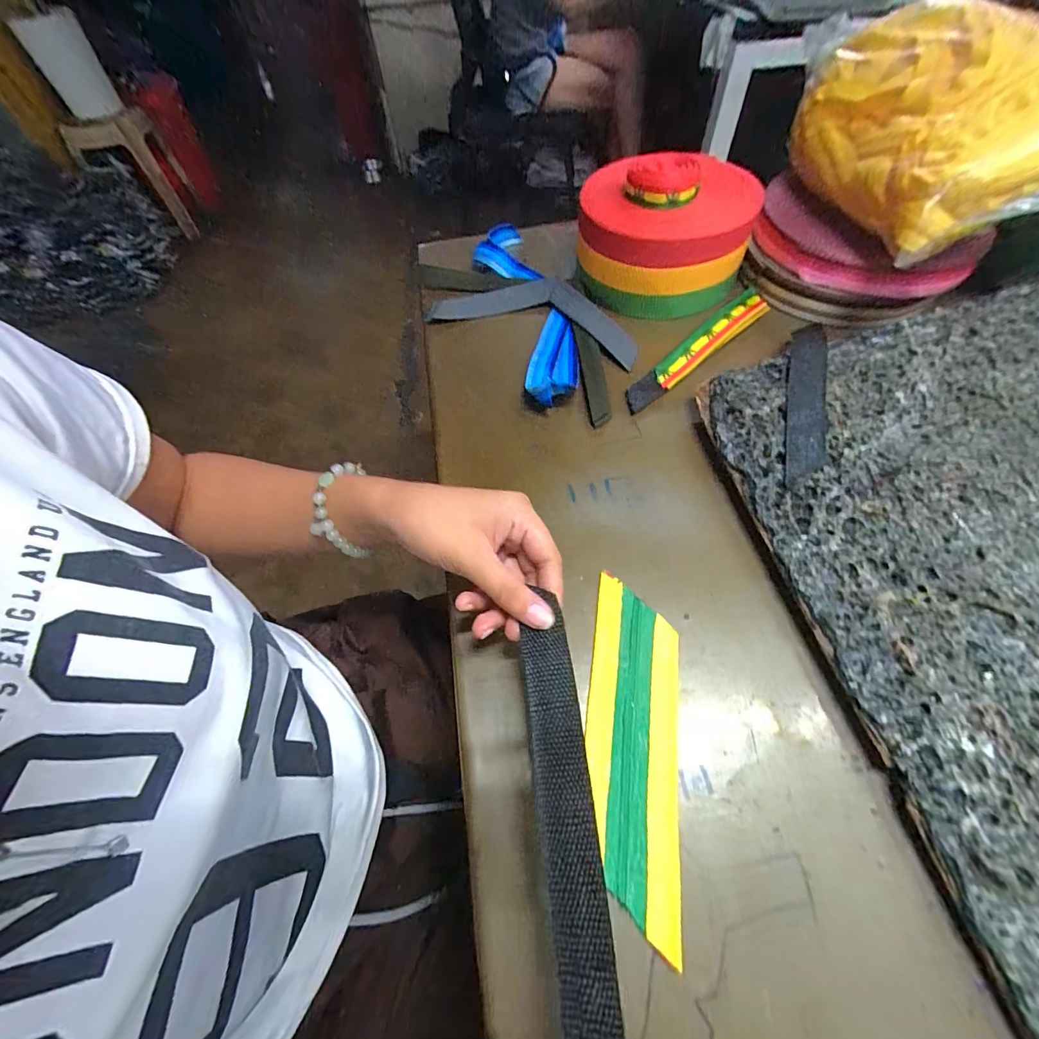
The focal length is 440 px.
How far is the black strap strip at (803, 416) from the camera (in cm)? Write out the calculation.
Edges: (805, 327), (805, 479)
Actual span ≈ 11.9 cm
Span in pixels = 479 − 327 = 152 px
Depth = focal length × actual span ÷ span in pixels = 440 × 11.9 ÷ 152 = 34.4 cm
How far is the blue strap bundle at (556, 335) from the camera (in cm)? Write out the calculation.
Edges: (494, 227), (563, 401)
Actual span ≈ 19.7 cm
Span in pixels = √((563 − 494)² + (401 − 227)²) = 187 px
Depth = focal length × actual span ÷ span in pixels = 440 × 19.7 ÷ 187 = 46.4 cm
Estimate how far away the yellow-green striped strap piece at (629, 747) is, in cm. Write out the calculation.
Edges: (603, 572), (679, 970)
Actual span ≈ 23.8 cm
Span in pixels = √((679 − 603)² + (970 − 572)²) = 405 px
Depth = focal length × actual span ÷ span in pixels = 440 × 23.8 ÷ 405 = 25.9 cm
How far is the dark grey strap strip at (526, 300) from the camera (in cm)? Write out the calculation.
Edges: (434, 303), (637, 353)
Actual span ≈ 22.1 cm
Span in pixels = √((637 − 434)² + (353 − 303)²) = 209 px
Depth = focal length × actual span ÷ span in pixels = 440 × 22.1 ÷ 209 = 46.5 cm
